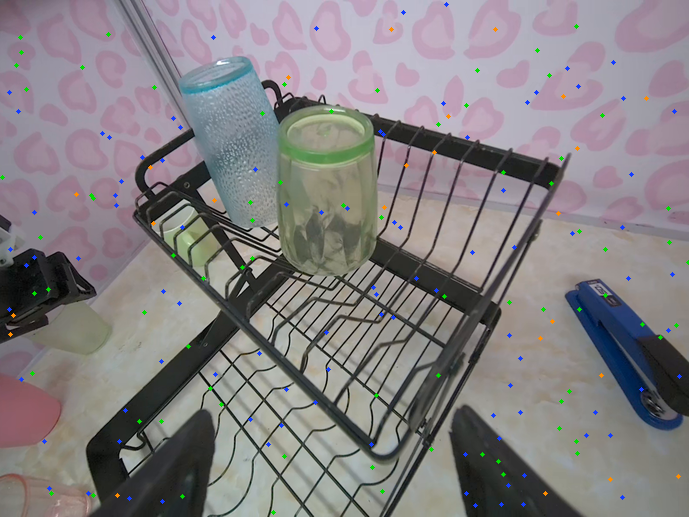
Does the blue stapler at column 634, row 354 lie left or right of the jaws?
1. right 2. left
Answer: 1
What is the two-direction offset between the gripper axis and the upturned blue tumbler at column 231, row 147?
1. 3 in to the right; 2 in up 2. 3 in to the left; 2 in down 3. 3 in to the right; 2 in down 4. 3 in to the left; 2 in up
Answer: 4
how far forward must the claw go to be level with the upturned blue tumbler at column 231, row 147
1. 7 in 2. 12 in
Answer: 1
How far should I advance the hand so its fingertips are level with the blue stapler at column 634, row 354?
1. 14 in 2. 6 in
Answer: 2
